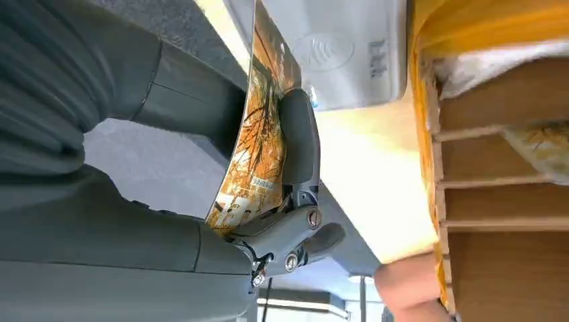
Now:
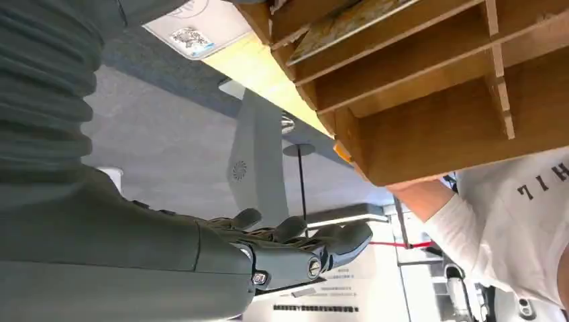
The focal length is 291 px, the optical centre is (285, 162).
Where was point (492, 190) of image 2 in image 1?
out of view
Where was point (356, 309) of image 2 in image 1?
out of view
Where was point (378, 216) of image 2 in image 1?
[338, 310]
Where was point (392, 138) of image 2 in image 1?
[492, 268]
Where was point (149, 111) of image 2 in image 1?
[148, 139]
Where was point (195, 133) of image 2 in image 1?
[184, 174]
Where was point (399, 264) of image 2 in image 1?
out of view
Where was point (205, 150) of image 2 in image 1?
[187, 193]
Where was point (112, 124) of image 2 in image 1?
[104, 141]
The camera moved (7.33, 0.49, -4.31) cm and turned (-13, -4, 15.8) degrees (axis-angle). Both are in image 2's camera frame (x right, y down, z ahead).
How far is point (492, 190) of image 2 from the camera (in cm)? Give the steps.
Same point in image 1: out of view, so can't triangulate
Depth ≈ 63.0 cm
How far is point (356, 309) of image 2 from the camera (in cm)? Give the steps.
Same point in image 1: out of view, so can't triangulate
Depth ≈ 505.8 cm
